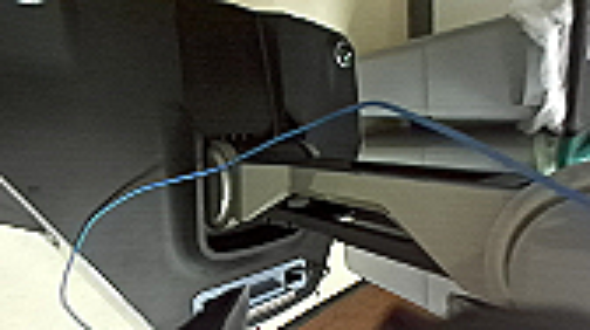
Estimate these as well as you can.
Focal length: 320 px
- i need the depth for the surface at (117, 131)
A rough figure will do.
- 403 millimetres
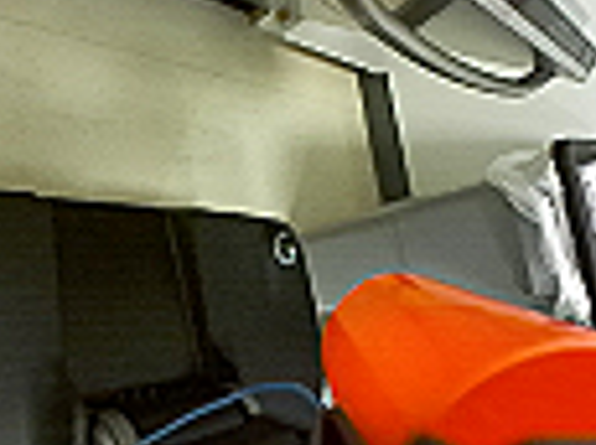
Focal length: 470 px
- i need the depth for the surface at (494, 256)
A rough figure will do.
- 821 millimetres
